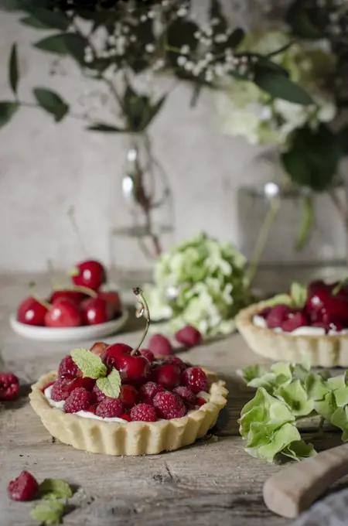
(1) Is the separation between the tart pastry crust at (128,431) and the camera under 100 cm?
Solution: Yes.
(2) What is the distance between the camera and the glass vase at (141,216)?
Solution: 95.5 cm.
(3) I'm trying to figure out if the red cherry at (68,295) or the fruit tart at (127,400) is closer to the camera. Which?
Solution: The fruit tart.
(4) Of the white ceramic plate at (69,331) and point (204,179), which one is farther from the camera?
Solution: Point (204,179).
(5) Find the depth of point (120,361).
Solution: 65.2 cm.
